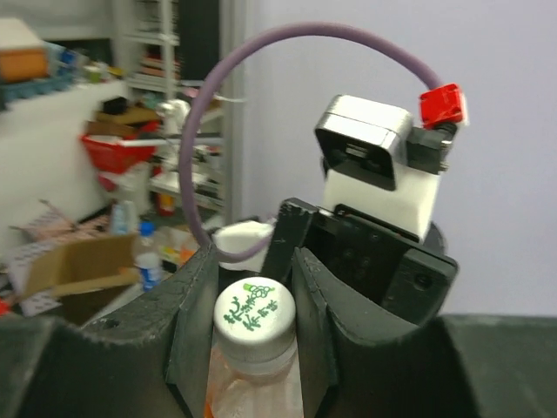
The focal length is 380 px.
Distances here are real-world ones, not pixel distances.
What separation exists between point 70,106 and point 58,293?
1574mm

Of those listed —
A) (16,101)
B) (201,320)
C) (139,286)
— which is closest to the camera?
(201,320)

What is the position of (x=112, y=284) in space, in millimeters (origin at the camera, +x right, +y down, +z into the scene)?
(-494, 225, 1103)

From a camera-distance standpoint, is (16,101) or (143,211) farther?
(143,211)

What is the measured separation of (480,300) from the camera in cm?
63.3

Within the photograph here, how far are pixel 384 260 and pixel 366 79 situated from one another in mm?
450

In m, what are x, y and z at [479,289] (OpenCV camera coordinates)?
(0.327, 0.131, 0.625)

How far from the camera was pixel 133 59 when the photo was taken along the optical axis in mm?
2581

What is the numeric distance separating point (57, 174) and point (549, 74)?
8.100ft

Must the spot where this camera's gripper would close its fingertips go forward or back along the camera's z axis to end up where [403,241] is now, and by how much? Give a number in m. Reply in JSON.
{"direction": "forward", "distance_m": 0.032}

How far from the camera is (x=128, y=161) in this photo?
2455mm

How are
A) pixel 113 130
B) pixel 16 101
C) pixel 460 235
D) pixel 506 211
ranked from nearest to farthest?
pixel 506 211, pixel 460 235, pixel 16 101, pixel 113 130

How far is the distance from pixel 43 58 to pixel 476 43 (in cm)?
227.7

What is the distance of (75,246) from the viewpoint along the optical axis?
1315 millimetres

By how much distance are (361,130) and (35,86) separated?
2.428 meters

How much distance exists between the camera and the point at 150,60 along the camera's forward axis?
2.561m

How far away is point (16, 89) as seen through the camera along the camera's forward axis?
195.6cm

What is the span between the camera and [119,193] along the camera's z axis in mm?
2493

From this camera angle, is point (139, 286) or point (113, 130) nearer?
point (139, 286)

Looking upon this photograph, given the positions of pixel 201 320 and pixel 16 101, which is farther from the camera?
pixel 16 101

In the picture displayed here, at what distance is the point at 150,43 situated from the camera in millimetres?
2539

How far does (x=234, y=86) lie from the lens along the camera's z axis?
642 mm

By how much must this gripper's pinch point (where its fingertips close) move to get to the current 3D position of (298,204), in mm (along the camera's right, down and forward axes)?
(20, -21, 55)

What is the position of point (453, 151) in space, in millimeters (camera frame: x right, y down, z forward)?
(254, -83, 556)

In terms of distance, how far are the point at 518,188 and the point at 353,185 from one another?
446 millimetres

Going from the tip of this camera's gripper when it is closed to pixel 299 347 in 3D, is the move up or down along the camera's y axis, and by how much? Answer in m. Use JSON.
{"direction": "down", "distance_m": 0.028}

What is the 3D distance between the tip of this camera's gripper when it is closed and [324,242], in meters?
0.067
